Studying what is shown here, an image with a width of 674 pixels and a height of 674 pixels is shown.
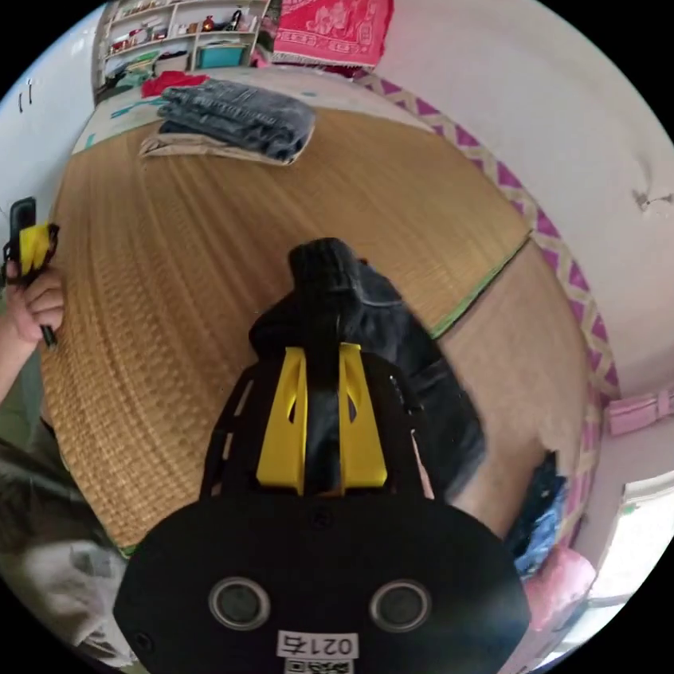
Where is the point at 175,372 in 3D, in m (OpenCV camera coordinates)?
(-0.218, 0.046, 0.258)

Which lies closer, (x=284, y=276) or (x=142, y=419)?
(x=142, y=419)

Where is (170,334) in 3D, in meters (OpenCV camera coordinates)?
(-0.235, -0.006, 0.269)

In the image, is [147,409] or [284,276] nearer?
[147,409]

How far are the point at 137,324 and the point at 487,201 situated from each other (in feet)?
4.758

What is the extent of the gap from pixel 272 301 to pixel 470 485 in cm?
53.0

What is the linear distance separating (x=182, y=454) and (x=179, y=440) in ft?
0.061

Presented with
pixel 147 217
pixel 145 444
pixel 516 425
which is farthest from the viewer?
pixel 516 425

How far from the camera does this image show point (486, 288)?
0.587 meters

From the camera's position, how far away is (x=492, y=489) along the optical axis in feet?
1.273

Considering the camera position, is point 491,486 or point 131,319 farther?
point 491,486

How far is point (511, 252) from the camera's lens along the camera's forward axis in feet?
2.591

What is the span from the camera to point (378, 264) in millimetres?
438

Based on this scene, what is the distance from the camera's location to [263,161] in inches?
16.85

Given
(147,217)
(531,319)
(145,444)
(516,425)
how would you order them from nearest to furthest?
(145,444)
(147,217)
(516,425)
(531,319)

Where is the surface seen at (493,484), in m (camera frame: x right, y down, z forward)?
(0.376, 0.343, 0.393)

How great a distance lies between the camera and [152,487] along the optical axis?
0.648 feet

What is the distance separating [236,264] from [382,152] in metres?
0.735

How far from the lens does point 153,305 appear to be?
269 millimetres

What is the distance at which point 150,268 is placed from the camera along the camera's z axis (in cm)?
28.1

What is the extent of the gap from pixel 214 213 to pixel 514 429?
2.788ft

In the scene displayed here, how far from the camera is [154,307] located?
0.269 meters

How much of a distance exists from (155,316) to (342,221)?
389 millimetres
